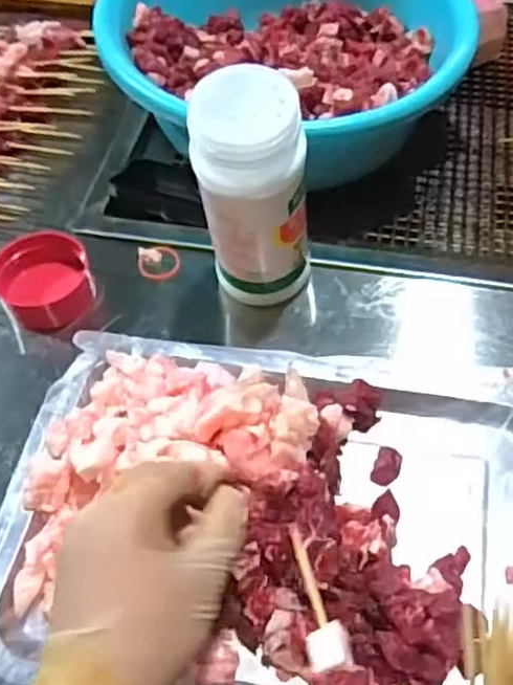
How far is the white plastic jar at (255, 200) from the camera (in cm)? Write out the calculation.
Opposite edges: (240, 64), (262, 307)
Real size ≈ 15.1 cm
Apparent size = sqrt((262 - 240)^2 + (307 - 64)^2) = 244 px
Focal length ≈ 690 px
Distance = focal length * real size / apparent size = 690 * 15.1 / 244 = 42.7 cm
